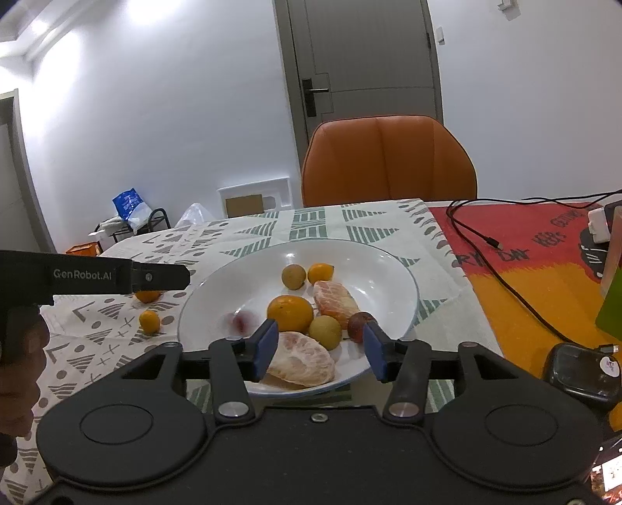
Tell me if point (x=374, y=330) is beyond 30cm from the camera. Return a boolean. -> false
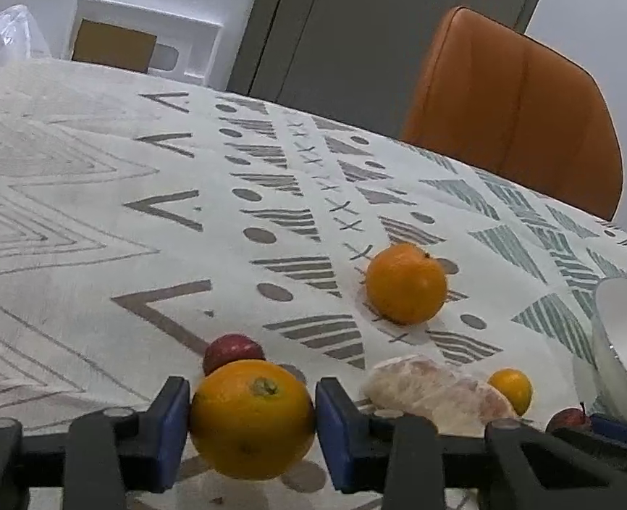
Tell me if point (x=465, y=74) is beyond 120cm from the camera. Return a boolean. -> false
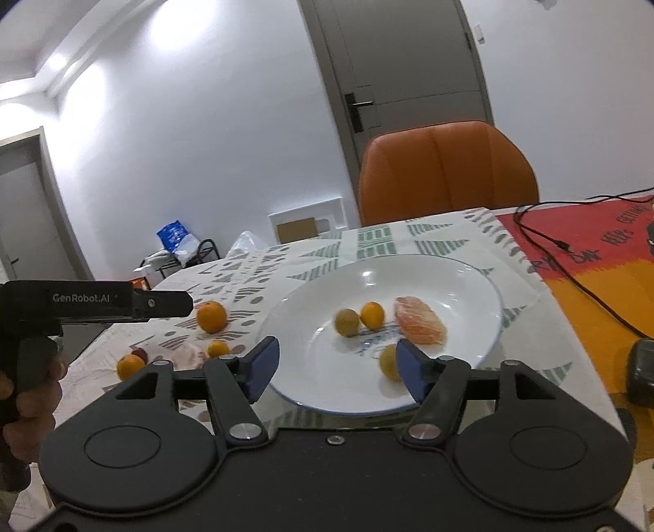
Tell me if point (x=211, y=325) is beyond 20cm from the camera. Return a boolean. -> true
